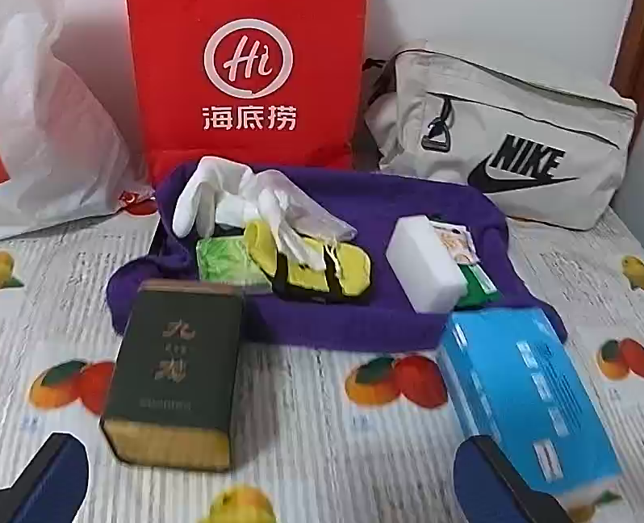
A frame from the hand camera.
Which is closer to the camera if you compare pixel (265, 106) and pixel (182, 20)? pixel (182, 20)
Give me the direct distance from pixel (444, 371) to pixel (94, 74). 20.1 inches
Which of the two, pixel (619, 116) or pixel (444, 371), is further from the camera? pixel (619, 116)
